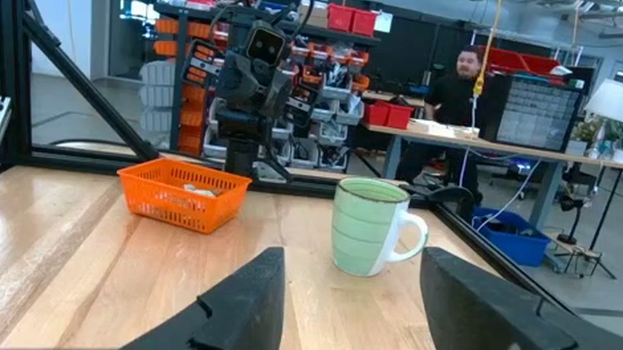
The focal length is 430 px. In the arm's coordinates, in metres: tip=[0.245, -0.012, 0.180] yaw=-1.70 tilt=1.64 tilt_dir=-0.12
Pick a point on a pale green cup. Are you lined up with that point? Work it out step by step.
Pale green cup: pixel (370, 202)
Where the gripper would land, going straight down: below the picture
Error right in the picture: about 0.071 m
Error up in the picture: about 0.353 m
Picture right, in the arm's axes = (cos(yaw), sin(yaw)) = (cos(-1.70), sin(-1.70)) = (-0.129, -0.992)
Picture up, in the arm's axes = (-sin(yaw), cos(yaw)) = (0.992, -0.129)
Move = error right * picture right + error up * picture up = 0.071 * (-0.129, -0.992) + 0.353 * (0.992, -0.129) = (0.341, -0.116) m
Goal = tip + move = (0.245, -0.012) + (0.341, -0.116) = (0.586, -0.128) m
Distance to move = sqrt(0.341^2 + (-0.116)^2) = 0.360 m
Lined up (within 0.02 m)? 0.360 >= 0.02, so no
